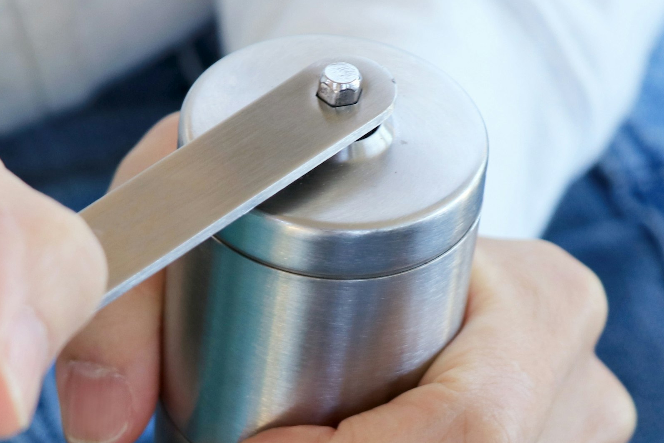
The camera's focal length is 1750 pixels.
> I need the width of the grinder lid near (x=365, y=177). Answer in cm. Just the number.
5.2
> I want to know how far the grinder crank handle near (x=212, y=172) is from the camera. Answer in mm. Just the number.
279
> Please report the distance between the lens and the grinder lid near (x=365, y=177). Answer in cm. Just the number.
28.8
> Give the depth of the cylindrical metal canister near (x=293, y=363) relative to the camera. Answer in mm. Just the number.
304
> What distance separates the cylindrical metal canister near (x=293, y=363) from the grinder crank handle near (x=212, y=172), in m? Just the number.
0.041
